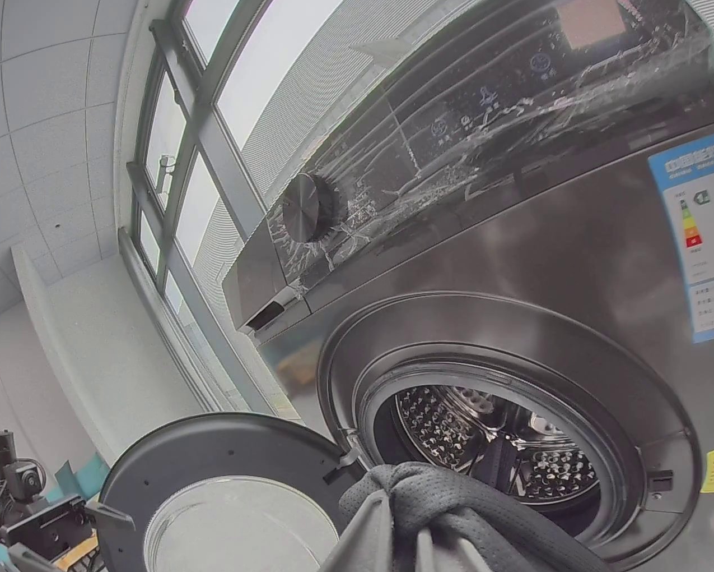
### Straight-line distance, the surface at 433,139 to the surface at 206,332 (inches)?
108.4 inches

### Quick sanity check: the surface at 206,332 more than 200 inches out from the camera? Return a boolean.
false

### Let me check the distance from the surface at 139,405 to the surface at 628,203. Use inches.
161.7 inches

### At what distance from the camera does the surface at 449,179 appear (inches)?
6.6 inches

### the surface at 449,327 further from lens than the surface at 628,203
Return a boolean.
true

